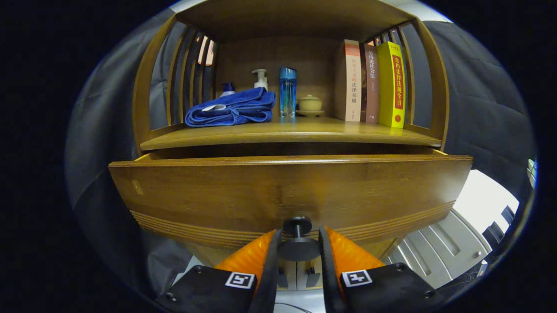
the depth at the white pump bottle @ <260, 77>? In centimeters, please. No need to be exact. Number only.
47
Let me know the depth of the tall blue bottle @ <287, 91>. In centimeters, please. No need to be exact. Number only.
46
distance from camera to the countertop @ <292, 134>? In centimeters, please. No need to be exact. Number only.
20
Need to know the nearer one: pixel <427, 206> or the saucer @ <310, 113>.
pixel <427, 206>
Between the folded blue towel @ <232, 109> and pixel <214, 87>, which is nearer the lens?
folded blue towel @ <232, 109>
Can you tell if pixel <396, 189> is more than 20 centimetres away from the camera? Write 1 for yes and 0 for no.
0
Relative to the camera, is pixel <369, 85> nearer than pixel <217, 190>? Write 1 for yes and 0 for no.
0
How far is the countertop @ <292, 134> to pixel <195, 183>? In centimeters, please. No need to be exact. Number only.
13
